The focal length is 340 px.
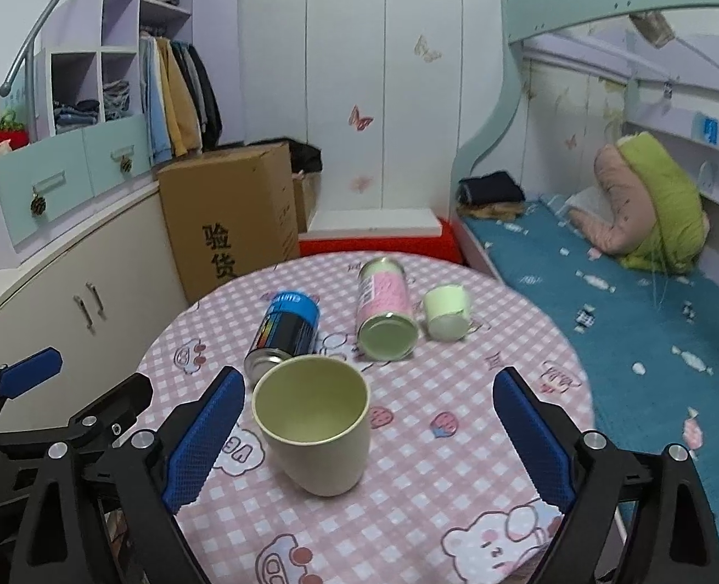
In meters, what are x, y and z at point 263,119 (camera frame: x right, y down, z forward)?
(-0.514, -0.908, 1.568)

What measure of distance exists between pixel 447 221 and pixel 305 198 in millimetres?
795

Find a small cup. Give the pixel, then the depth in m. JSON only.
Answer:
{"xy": [445, 311], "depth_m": 0.385}

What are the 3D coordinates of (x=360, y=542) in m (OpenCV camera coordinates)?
(0.000, 0.195, 0.209)

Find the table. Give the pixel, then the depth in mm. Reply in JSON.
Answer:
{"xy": [423, 478], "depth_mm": 257}

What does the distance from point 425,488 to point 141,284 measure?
1.133 m

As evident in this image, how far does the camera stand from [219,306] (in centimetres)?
50.2

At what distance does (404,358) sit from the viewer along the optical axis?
1.288 ft

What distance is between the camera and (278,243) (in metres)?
1.184

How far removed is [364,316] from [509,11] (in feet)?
5.850

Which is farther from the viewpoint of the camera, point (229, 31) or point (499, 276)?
point (229, 31)

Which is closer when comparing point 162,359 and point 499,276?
point 162,359

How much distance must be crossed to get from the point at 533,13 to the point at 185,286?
1924 mm

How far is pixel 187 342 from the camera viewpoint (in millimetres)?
425

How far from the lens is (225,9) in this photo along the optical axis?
116.2 centimetres

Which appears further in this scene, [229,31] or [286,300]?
[229,31]

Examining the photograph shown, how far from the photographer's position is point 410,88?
1.486 meters

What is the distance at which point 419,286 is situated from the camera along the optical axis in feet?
1.727

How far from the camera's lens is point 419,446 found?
28.7 centimetres
